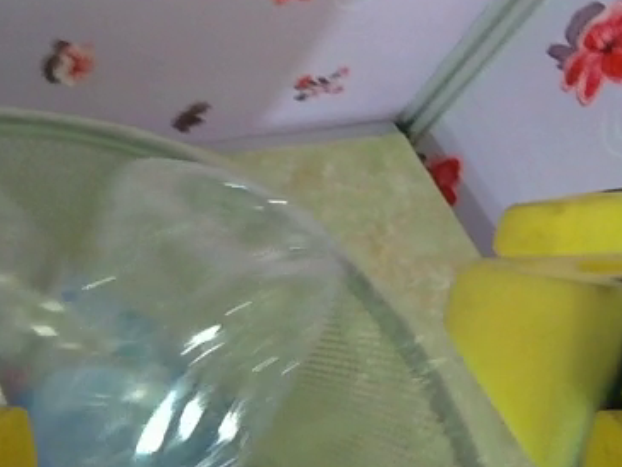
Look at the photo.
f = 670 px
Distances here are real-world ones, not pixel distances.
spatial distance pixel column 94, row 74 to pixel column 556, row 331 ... 46.3 cm
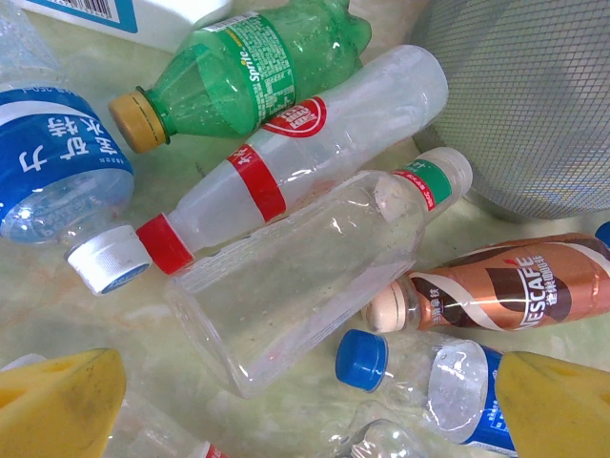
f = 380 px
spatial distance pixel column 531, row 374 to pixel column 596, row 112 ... 16.7 cm
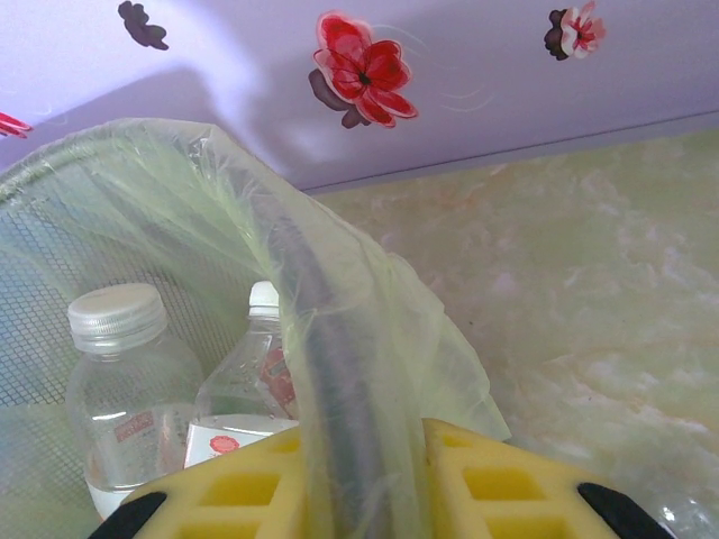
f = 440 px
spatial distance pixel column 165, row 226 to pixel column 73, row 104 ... 34.8 cm
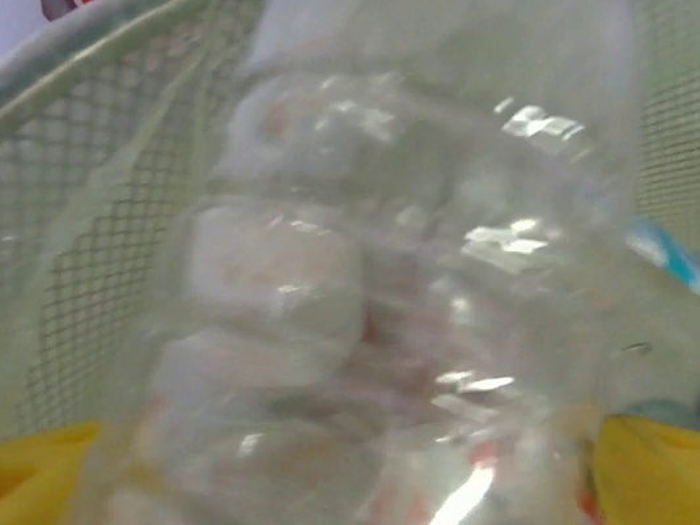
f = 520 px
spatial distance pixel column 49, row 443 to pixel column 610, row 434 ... 8.9 cm
